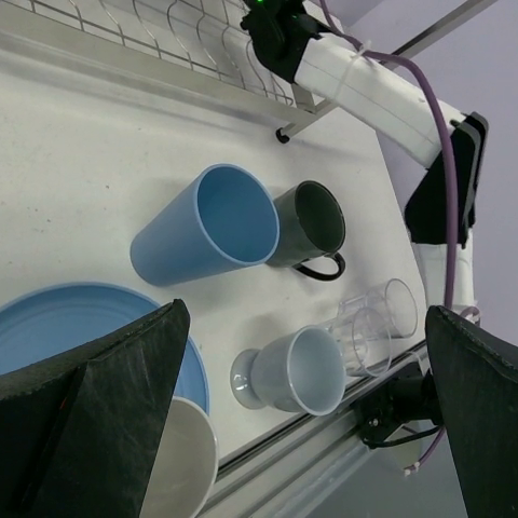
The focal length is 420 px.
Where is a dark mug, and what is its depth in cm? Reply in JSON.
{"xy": [310, 215], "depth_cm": 51.9}
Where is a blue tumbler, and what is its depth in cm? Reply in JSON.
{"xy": [219, 227], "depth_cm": 40.6}
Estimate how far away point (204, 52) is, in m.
0.549
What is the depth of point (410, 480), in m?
0.640
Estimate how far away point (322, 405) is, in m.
0.415
